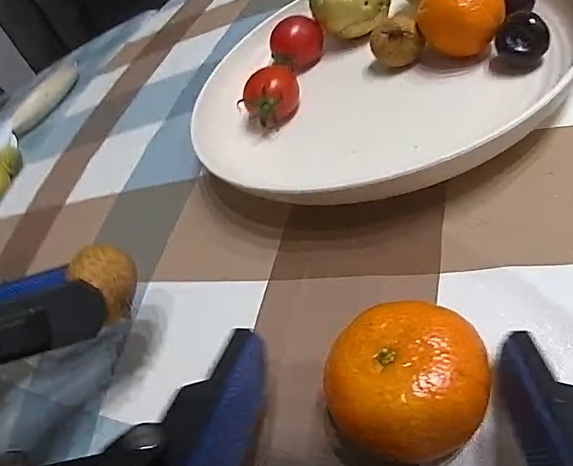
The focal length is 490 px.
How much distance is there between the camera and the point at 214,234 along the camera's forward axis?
0.714 ft

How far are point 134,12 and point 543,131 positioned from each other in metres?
2.35

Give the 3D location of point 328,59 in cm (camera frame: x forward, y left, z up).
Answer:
(26.4, -2.2, 9.8)

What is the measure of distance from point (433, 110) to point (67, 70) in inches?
36.92

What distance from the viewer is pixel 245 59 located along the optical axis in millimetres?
276

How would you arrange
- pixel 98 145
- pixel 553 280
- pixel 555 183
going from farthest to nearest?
pixel 98 145 > pixel 555 183 > pixel 553 280

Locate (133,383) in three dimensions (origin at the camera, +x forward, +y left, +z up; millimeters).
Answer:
(185, 64, -60)

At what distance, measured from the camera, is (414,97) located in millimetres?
210

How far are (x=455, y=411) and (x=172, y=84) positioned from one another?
33.2cm

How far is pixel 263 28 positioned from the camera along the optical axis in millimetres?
282

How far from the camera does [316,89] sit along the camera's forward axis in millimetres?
249

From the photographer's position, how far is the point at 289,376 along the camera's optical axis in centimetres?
15.5

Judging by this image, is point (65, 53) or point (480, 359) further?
point (65, 53)

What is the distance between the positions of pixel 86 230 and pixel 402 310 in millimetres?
229

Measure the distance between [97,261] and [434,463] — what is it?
121mm

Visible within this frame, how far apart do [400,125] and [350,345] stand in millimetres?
119

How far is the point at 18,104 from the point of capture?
3.619ft

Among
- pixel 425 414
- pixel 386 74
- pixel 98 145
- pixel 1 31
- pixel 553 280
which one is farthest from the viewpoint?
pixel 1 31

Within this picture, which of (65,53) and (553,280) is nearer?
(553,280)

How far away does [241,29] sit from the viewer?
14.72 inches

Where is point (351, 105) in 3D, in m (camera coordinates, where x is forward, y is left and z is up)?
(0.227, -0.030, 0.061)

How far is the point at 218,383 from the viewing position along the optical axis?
101mm

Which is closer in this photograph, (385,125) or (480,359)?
(480,359)
